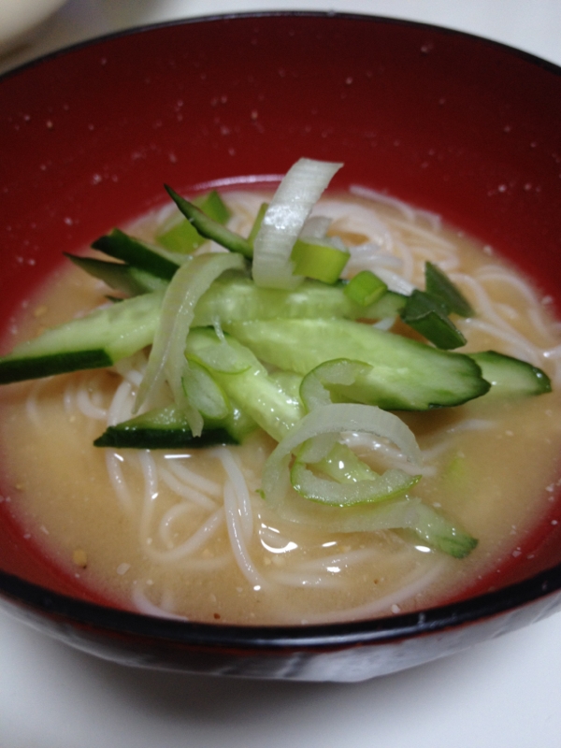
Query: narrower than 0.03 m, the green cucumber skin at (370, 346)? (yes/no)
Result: Yes.
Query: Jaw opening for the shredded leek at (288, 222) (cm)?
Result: 0.8 cm.
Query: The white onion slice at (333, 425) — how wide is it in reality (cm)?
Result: 0.5 cm.
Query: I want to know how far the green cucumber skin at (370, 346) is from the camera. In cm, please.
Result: 19.2 cm.
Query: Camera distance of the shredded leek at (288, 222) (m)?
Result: 0.196 m.
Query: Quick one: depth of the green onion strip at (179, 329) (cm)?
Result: 18.5 cm.
